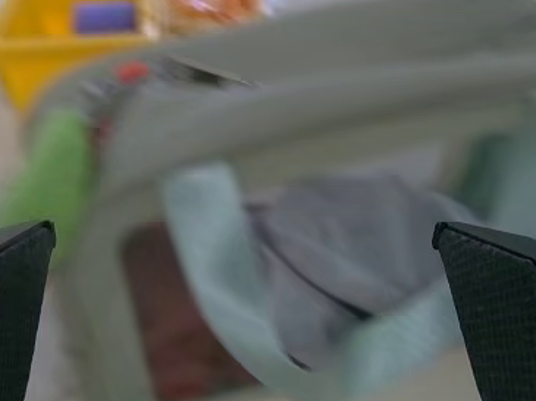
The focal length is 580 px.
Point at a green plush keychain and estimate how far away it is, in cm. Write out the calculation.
Location: (52, 190)
Opposite edges: (25, 166), (89, 199)
Size in pixels = sqrt((89 - 25)**2 + (199 - 166)**2) = 72 px
Real size ~ 2.3 cm
Depth = focal length * real size / size in pixels = 580 * 2.3 / 72 = 18.5 cm
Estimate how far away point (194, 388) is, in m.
0.271
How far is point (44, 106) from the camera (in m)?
0.224
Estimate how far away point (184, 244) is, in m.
0.198
